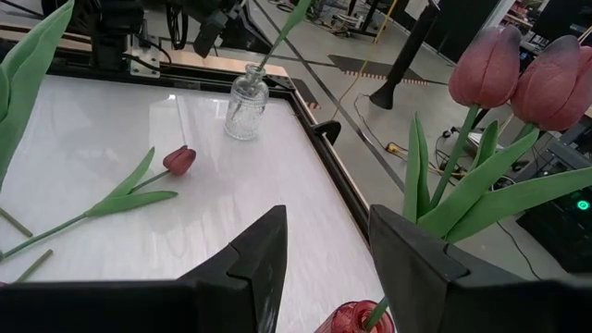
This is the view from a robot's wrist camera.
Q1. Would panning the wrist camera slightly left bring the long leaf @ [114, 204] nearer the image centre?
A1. yes

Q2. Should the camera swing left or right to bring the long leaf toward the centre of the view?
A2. left

